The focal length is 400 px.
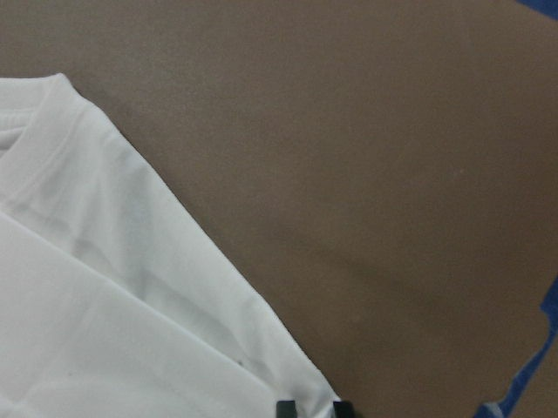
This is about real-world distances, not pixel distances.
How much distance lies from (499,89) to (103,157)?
179 mm

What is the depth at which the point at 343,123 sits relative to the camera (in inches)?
7.08

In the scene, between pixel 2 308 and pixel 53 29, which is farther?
pixel 53 29

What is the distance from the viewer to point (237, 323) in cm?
16.2

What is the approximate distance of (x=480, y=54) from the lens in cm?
17.9

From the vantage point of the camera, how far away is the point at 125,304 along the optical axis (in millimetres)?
170

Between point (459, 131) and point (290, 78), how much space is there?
78 mm

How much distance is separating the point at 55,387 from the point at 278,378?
0.308 feet

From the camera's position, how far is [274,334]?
0.159 metres

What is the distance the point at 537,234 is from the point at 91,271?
186mm

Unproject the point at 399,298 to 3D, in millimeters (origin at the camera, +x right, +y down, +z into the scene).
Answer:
(48, 36, 161)

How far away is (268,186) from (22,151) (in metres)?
0.120

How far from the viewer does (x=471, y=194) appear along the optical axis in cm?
16.7

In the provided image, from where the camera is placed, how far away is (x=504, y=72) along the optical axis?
17.6 centimetres

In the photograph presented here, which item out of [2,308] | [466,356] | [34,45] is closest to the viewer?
[466,356]

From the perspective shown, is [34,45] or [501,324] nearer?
[501,324]

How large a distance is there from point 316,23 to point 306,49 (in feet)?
0.048

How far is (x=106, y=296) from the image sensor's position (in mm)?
172

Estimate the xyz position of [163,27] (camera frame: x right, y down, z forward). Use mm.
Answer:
(-59, -91, 202)

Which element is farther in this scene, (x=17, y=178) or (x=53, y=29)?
(x=53, y=29)

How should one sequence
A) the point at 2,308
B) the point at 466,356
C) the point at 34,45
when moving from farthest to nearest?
1. the point at 34,45
2. the point at 2,308
3. the point at 466,356

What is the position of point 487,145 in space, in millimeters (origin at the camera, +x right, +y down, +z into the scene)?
(88, -26, 170)

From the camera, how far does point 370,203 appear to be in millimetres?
171
